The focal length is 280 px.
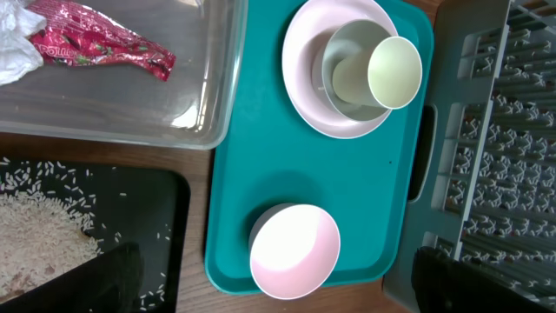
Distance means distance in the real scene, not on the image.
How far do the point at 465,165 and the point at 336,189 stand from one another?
0.575 ft

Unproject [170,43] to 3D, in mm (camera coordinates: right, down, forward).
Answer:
(-116, -121, 300)

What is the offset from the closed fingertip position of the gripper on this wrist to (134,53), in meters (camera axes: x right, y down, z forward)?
(-0.138, -0.133, 0.172)

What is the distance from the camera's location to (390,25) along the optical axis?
0.375 metres

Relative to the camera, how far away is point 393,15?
400mm

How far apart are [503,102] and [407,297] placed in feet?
1.226

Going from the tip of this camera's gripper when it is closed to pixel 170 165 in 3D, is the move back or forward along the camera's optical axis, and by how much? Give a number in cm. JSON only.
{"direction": "forward", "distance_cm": 22.6}

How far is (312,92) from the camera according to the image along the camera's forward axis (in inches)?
14.22

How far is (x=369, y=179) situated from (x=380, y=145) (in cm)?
5.4

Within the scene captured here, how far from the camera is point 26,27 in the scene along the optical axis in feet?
0.704

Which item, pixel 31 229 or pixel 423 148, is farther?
pixel 423 148

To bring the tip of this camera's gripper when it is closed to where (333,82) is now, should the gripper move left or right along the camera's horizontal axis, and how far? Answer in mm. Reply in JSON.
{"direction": "right", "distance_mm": 71}

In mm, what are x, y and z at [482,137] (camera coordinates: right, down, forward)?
(265, -25, 364)

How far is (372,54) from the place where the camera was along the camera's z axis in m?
0.289

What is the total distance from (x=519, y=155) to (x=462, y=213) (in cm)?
26.5

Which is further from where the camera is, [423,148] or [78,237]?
[423,148]

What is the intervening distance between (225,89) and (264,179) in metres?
0.155

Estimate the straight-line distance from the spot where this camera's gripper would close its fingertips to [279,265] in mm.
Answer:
299

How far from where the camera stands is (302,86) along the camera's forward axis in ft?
1.167

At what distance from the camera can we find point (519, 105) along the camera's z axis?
0.501 meters

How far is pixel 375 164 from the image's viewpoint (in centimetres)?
42.6

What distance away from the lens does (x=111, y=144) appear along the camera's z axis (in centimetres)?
29.6

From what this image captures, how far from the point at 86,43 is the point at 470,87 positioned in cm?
45.5

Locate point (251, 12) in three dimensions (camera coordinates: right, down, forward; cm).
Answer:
(-3.3, -16.9, 32.9)

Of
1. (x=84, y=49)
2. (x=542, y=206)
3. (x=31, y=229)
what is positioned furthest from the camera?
(x=542, y=206)

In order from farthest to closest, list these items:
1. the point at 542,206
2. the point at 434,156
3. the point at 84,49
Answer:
the point at 542,206
the point at 434,156
the point at 84,49

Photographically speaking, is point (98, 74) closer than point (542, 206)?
Yes
